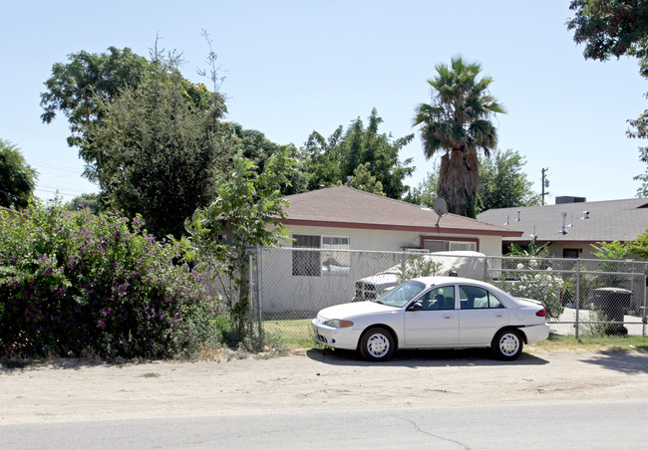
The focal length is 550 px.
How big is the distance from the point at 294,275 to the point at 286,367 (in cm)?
698

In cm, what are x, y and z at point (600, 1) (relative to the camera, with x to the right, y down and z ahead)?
(646, -523, 1289)

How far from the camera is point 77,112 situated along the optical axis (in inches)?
1201

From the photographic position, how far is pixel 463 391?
7875mm

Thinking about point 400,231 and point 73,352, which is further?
point 400,231

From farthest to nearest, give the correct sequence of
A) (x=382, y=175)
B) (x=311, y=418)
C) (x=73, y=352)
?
(x=382, y=175) > (x=73, y=352) > (x=311, y=418)

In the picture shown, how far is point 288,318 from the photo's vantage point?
44.0 feet

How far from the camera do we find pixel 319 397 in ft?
24.1

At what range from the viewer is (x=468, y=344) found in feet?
32.4

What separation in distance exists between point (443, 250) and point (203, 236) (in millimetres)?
9825

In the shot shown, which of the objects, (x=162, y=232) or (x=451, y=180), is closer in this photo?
(x=162, y=232)

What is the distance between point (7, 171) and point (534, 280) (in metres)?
32.9

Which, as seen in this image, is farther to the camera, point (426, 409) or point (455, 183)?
point (455, 183)

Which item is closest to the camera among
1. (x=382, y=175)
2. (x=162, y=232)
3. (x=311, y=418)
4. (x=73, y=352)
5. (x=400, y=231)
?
(x=311, y=418)

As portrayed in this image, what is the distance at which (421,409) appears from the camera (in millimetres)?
6816

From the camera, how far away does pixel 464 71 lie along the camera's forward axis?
2661 centimetres

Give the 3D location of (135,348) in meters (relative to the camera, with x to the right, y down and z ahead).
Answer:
(-3.13, 2.06, 9.16)

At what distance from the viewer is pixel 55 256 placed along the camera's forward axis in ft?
29.2

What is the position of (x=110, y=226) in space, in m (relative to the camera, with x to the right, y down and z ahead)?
(-3.63, 0.03, 9.36)

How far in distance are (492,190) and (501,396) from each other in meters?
47.2

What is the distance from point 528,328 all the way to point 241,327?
17.6ft

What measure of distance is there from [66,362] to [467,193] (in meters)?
21.6

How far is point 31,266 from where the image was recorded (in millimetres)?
8844
